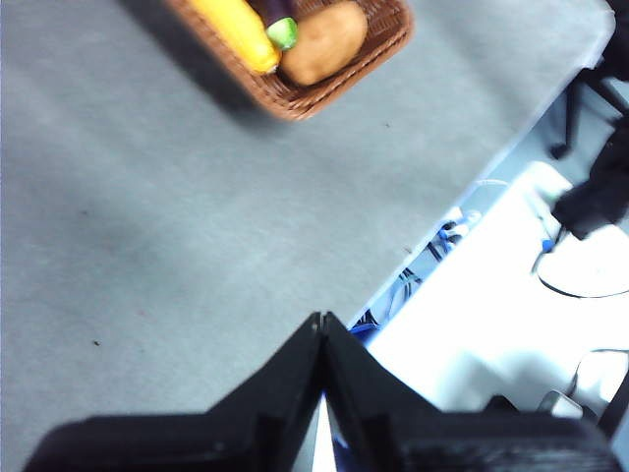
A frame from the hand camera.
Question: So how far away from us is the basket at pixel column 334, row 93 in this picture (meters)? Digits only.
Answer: 0.467

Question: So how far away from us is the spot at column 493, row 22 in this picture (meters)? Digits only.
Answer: 0.678

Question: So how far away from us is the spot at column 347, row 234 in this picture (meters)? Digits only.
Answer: 0.487

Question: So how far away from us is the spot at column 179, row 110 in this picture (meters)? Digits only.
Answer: 0.488

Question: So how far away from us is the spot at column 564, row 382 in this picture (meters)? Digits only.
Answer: 0.489

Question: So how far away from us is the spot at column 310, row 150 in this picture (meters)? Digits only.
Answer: 0.513

